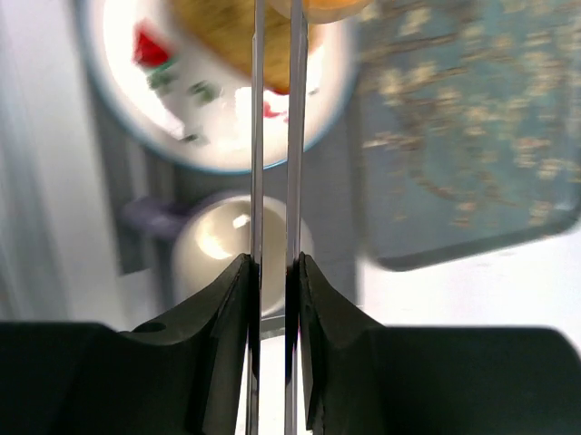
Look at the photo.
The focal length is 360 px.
**Question:** Report the point-to-point distance between the spot at (183, 287) and the spot at (437, 43). Measure in mm.
**Answer:** Somewhere around 320 mm.

**Question:** I'd like the distance from the camera to the spot at (183, 287). Measure in mm.
**Answer:** It's about 307 mm away.

**Question:** Depth of the spot at (309, 282) from the viewer in mm?
**Answer:** Roughly 109 mm from the viewpoint.

**Question:** For this image, determine the depth of the spot at (437, 43). Measure in mm.
**Answer:** Depth: 328 mm.

